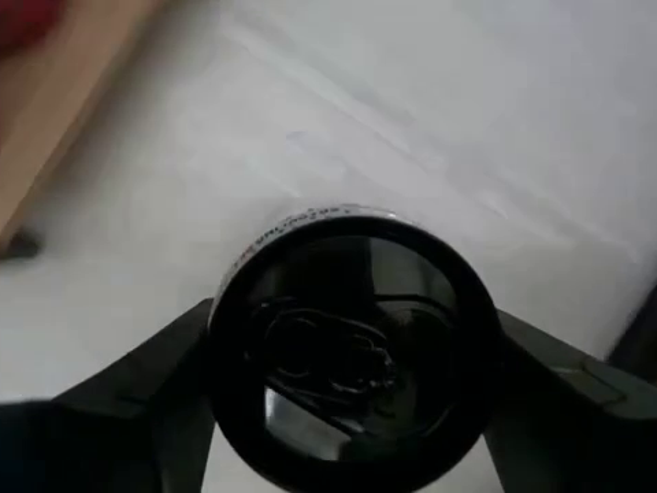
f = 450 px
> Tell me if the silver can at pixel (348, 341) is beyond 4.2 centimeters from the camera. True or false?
true
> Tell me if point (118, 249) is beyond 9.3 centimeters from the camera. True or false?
true
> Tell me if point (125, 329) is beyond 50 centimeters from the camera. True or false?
false
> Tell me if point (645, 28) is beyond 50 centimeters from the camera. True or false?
false
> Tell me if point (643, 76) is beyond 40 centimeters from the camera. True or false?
false
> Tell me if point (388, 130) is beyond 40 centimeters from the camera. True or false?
false
